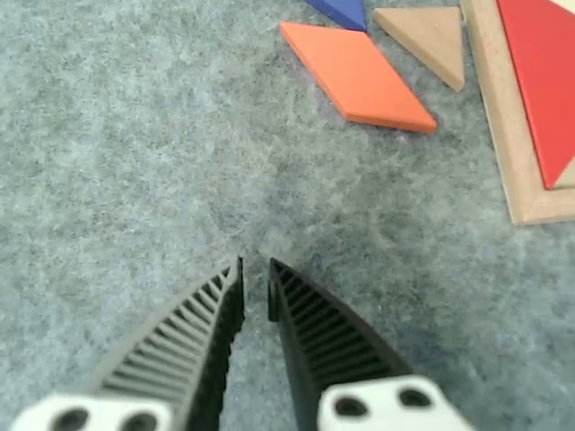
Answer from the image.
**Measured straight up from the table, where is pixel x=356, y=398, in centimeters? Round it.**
7

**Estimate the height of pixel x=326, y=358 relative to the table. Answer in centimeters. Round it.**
5

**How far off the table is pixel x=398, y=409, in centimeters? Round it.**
7

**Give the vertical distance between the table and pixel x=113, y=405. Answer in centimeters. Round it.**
7

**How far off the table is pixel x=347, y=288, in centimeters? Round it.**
0

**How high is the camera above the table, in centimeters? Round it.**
15

